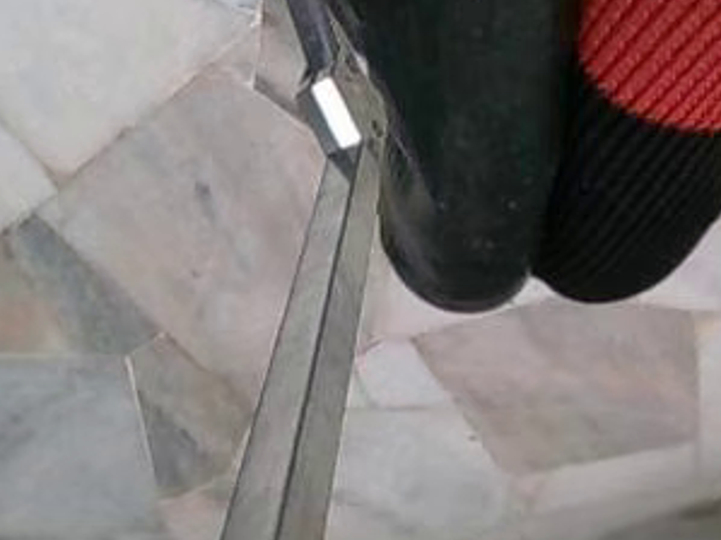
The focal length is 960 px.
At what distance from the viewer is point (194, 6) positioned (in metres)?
0.759

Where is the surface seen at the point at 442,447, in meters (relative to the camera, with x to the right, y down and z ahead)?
(0.088, 0.189, 1.028)

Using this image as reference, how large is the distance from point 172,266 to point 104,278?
0.207 ft

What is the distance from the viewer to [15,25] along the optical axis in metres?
0.782

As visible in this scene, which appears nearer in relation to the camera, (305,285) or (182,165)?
(305,285)

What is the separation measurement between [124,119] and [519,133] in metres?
0.788

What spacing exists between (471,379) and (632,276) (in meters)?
0.898

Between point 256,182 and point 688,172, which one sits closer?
point 688,172

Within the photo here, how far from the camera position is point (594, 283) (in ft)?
0.272

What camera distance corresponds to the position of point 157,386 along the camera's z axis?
99.4cm

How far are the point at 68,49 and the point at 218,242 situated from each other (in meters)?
0.199

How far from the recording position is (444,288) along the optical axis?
94mm

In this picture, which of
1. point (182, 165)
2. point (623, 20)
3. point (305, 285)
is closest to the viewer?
point (623, 20)

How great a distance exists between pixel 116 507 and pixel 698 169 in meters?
1.108

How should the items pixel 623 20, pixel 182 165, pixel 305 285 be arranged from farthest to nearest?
pixel 182 165 → pixel 305 285 → pixel 623 20

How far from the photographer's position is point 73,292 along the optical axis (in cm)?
93.0

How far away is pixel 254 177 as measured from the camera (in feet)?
2.774

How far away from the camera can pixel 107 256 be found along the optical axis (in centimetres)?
90.6

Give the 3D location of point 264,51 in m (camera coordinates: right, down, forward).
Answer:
(-0.072, -0.170, 0.776)

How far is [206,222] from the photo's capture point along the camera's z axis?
876 millimetres

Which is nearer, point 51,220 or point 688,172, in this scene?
point 688,172

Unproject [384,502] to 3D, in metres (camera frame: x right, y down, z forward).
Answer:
(0.028, 0.261, 1.085)

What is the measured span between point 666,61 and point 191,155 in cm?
79.6
